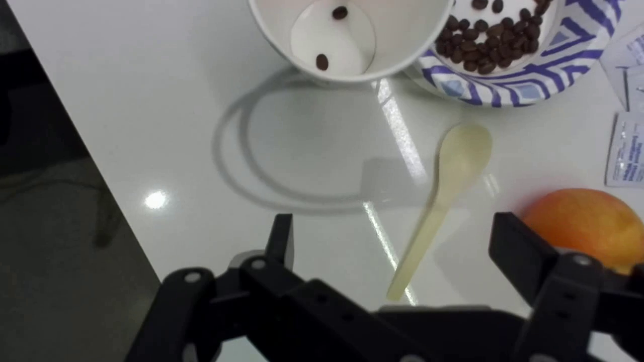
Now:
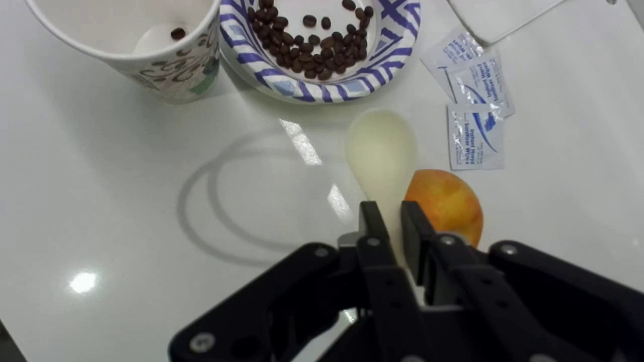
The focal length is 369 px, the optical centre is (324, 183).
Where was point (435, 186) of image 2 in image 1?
[606, 217]
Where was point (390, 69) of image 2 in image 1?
[573, 75]
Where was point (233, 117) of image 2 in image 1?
[382, 106]
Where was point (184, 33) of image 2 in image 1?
[346, 13]
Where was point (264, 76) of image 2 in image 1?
[433, 74]
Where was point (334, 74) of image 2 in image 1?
[496, 68]
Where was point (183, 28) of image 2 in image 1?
[347, 8]
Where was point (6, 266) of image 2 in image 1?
[166, 229]
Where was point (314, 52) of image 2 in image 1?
[478, 40]
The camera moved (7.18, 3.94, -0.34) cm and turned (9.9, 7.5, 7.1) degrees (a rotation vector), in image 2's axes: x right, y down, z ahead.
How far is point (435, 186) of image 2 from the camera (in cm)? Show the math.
Same point in image 1: (606, 217)
Lens distortion: small
Without the rotation = (606, 217) rotated by (-9.9, -7.5, -7.1) degrees = (547, 247)
Parallax in x = 547 - 435 = 112 px
Pixels from centre = 547 - 324 = 223 px
Depth = (focal length · move right - pixels from centre · move ahead) / parallax = (369 · 7.18 - 223 · (-0.34)) / 112 = (2649.42 - (-75.82)) / 112 = 2725.24 / 112 = 24.3 cm
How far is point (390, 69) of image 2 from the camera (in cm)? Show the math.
Same point in image 1: (573, 75)
Lens distortion: small
Without the rotation = (573, 75) rotated by (-9.9, -7.5, -7.1) degrees = (491, 123)
Parallax in x = 491 - 390 = 101 px
Pixels from centre = 491 - 324 = 167 px
Depth = (focal length · move right - pixels from centre · move ahead) / parallax = (369 · 7.18 - 167 · (-0.34)) / 101 = (2649.42 - (-56.78)) / 101 = 2706.2 / 101 = 26.8 cm
